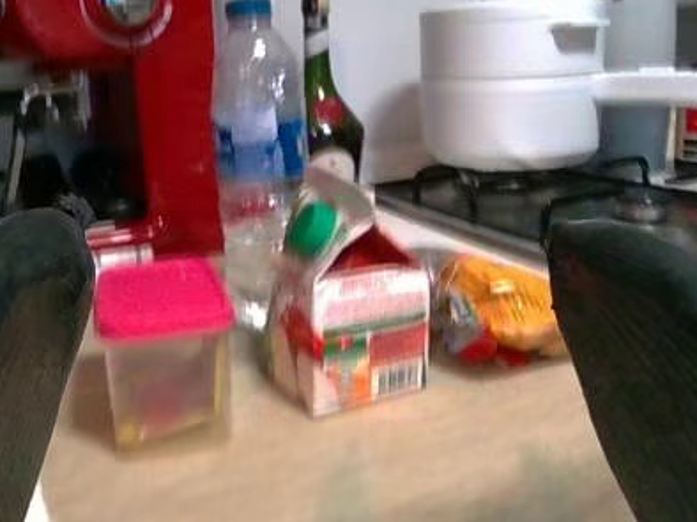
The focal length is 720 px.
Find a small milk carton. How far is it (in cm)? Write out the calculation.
Pixel: (349, 314)
Endpoints: (342, 409), (356, 187)
Apparent size = sqrt((356 - 342)**2 + (409 - 187)**2) = 222 px
Physical size ~ 11.3 cm
Distance = focal length * physical size / apparent size = 720 * 11.3 / 222 = 36.6 cm
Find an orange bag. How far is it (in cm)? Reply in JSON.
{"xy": [496, 307], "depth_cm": 39.1}
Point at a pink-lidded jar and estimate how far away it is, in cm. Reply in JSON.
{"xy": [160, 349], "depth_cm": 32.7}
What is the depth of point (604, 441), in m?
0.087
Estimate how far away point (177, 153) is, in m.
0.630
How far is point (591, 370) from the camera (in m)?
0.089
